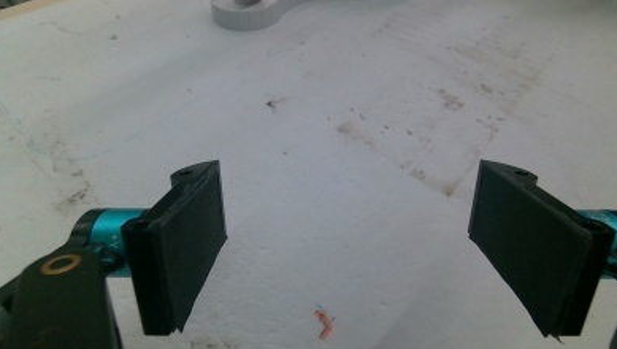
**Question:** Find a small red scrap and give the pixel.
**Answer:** (325,324)

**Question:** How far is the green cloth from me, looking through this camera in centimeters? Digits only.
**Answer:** not visible

